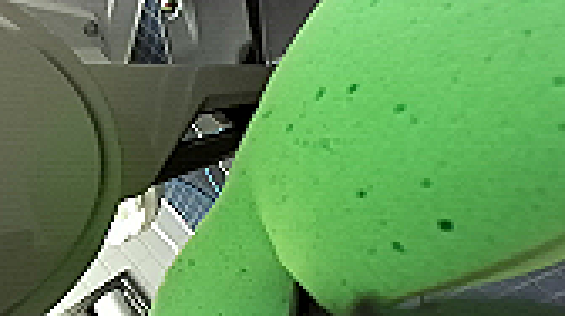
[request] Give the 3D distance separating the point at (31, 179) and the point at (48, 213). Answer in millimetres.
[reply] 13 mm
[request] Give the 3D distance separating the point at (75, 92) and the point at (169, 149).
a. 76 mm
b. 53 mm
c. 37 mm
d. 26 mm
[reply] a
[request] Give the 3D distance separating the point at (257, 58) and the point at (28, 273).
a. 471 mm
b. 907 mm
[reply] a
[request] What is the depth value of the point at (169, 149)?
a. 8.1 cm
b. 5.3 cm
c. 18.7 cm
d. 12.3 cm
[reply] c
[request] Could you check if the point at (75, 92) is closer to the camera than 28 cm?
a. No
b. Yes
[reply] b
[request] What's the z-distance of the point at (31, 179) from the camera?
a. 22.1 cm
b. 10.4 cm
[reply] b
